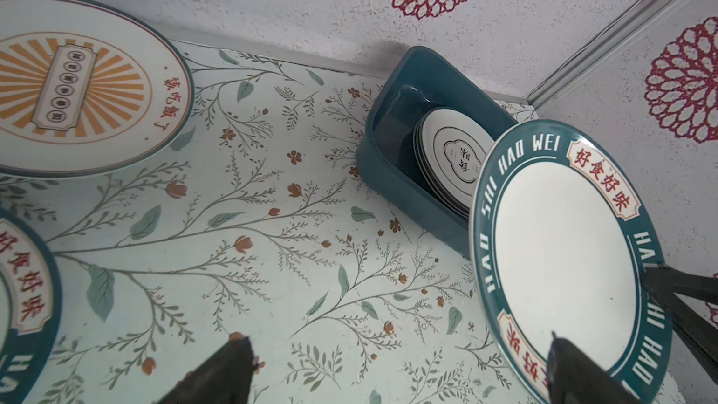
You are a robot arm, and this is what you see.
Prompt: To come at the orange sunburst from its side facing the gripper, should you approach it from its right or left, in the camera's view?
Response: right

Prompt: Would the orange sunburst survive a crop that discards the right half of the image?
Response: yes

